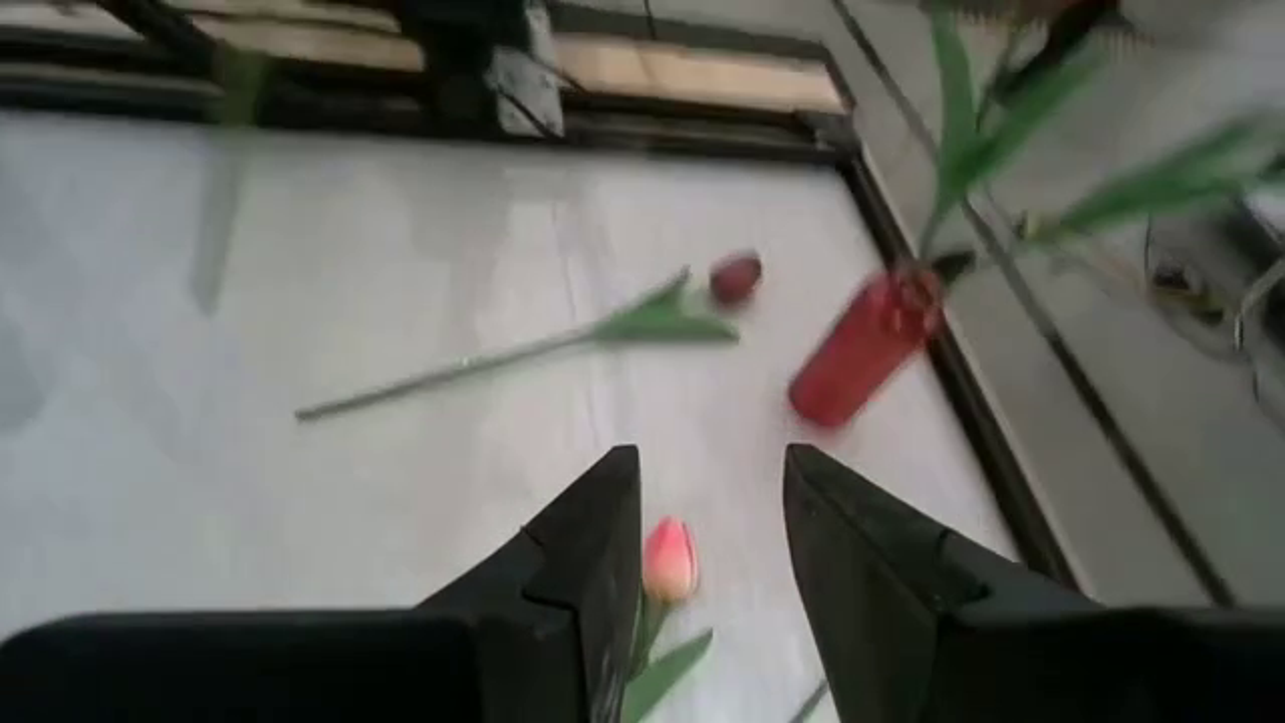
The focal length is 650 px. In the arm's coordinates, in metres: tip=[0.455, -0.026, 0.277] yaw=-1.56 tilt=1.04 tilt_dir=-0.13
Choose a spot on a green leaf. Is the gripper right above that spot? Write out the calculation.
Green leaf: pixel (657, 679)
Where the gripper would land: below the picture
Gap right in the picture ≈ 0.049 m
Gap up in the picture ≈ 0.023 m
Picture right, in the arm's axes = (cos(yaw), sin(yaw)) = (cos(-1.56), sin(-1.56)) = (0.011, -1.000)
Picture up, in the arm's axes = (-sin(yaw), cos(yaw)) = (1.000, 0.011)
Move = gap right × picture right + gap up × picture up = 0.049 × (0.011, -1.000) + 0.023 × (1.000, 0.011) = (0.024, -0.049) m
Target = tip + move = (0.455, -0.026) + (0.024, -0.049) = (0.479, -0.075) m
Distance to move = √(0.024² + (-0.049)²) = 0.055 m
Lined up (within 0.02 m)? 0.055 ≥ 0.02, so no
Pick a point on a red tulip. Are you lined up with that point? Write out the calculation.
Red tulip: pixel (737, 272)
Where the gripper would land: below the picture
Gap right in the picture ≈ 0.109 m
Gap up in the picture ≈ 0.308 m
Picture right, in the arm's axes = (cos(yaw), sin(yaw)) = (cos(-1.56), sin(-1.56)) = (0.011, -1.000)
Picture up, in the arm's axes = (-sin(yaw), cos(yaw)) = (1.000, 0.011)
Move = gap right × picture right + gap up × picture up = 0.109 × (0.011, -1.000) + 0.308 × (1.000, 0.011) = (0.309, -0.106) m
Target = tip + move = (0.455, -0.026) + (0.309, -0.106) = (0.764, -0.132) m
Distance to move = √(0.309² + (-0.106)²) = 0.327 m
Lined up (within 0.02 m)? 0.327 ≥ 0.02, so no
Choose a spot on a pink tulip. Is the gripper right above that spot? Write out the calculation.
Pink tulip: pixel (667, 551)
Where the gripper would land: below the picture
Gap right in the picture ≈ 0.051 m
Gap up in the picture ≈ 0.083 m
Picture right, in the arm's axes = (cos(yaw), sin(yaw)) = (cos(-1.56), sin(-1.56)) = (0.011, -1.000)
Picture up, in the arm's axes = (-sin(yaw), cos(yaw)) = (1.000, 0.011)
Move = gap right × picture right + gap up × picture up = 0.051 × (0.011, -1.000) + 0.083 × (1.000, 0.011) = (0.084, -0.050) m
Target = tip + move = (0.455, -0.026) + (0.084, -0.050) = (0.539, -0.076) m
Distance to move = √(0.084² + (-0.050)²) = 0.098 m
Lined up (within 0.02 m)? 0.098 ≥ 0.02, so no
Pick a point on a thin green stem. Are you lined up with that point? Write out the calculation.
Thin green stem: pixel (470, 364)
Where the gripper would land: below the picture
Gap right in the picture ≈ -0.073 m
Gap up in the picture ≈ 0.210 m
Picture right, in the arm's axes = (cos(yaw), sin(yaw)) = (cos(-1.56), sin(-1.56)) = (0.011, -1.000)
Picture up, in the arm's axes = (-sin(yaw), cos(yaw)) = (1.000, 0.011)
Move = gap right × picture right + gap up × picture up = -0.073 × (0.011, -1.000) + 0.210 × (1.000, 0.011) = (0.209, 0.075) m
Target = tip + move = (0.455, -0.026) + (0.209, 0.075) = (0.664, 0.049) m
Distance to move = √(0.209² + 0.075²) = 0.222 m
Lined up (within 0.02 m)? 0.222 ≥ 0.02, so no
